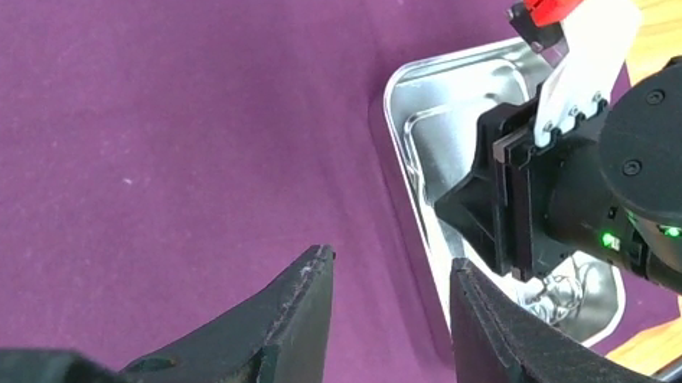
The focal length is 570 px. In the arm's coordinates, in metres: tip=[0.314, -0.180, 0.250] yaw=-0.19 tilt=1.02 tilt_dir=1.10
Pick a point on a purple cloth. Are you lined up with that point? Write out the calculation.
Purple cloth: at (149, 81)
Spot straight below the gripper: (238, 244)
Gap right in the image ≈ -0.059 m
Gap up in the image ≈ 0.098 m
Image right, in the arm's axes = (cos(yaw), sin(yaw)) = (cos(-0.19), sin(-0.19)) = (0.982, -0.189)
Image up, in the arm's axes = (-sin(yaw), cos(yaw)) = (0.189, 0.982)
Move = gap right · image right + gap up · image up = -0.059 · (0.982, -0.189) + 0.098 · (0.189, 0.982) = (-0.039, 0.107) m
New position = tip + move = (0.314, -0.180) + (-0.039, 0.107) = (0.275, -0.073) m
Length of the move = √((-0.039)² + 0.107²) = 0.114 m
Lined up (within 0.02 m)? 0.114 ≥ 0.02, so no
